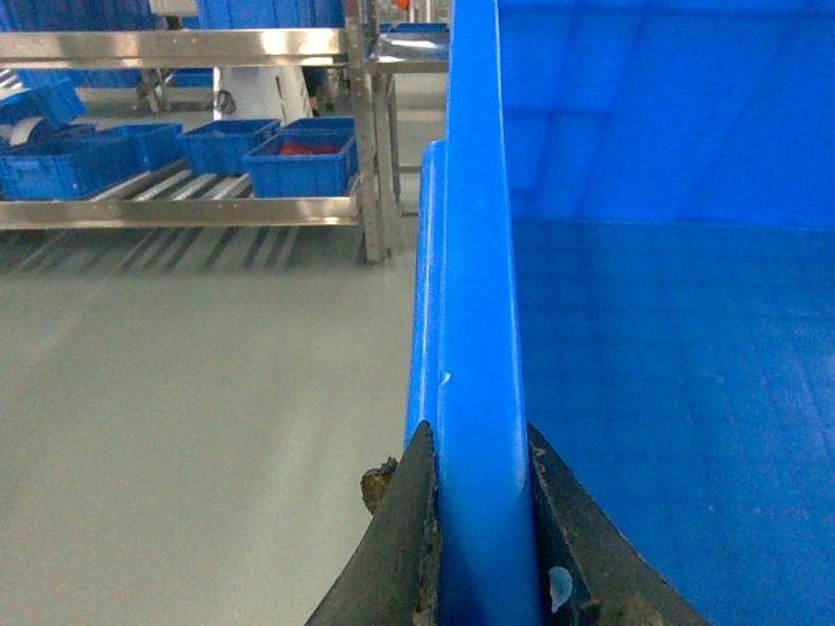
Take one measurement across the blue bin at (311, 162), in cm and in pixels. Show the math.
Actual span: about 36.6 cm
Opposite edges: (247, 164), (356, 162)
Span in the image = sqrt((356 - 247)^2 + (164 - 162)^2) = 109 px
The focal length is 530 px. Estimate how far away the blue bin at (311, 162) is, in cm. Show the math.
Depth = focal length * actual span / span in the image = 530 * 36.6 / 109 = 178.0 cm
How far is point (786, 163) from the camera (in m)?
0.288
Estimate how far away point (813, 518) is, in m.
0.234
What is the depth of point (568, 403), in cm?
26.4
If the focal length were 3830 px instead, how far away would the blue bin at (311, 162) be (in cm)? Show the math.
Depth = focal length * actual span / span in the image = 3830 * 36.6 / 109 = 1286.0 cm
